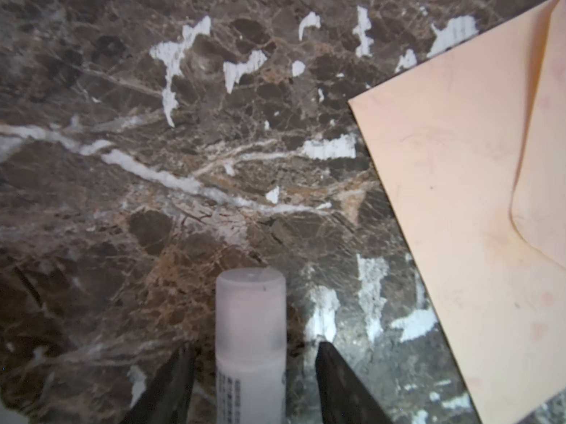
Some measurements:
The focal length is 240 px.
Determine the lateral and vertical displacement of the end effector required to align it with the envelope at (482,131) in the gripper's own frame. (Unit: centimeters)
10.6 centimeters right / 7.0 centimeters up
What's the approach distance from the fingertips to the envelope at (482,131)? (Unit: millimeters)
54 millimeters
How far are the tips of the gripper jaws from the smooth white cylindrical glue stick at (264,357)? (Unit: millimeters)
23 millimeters
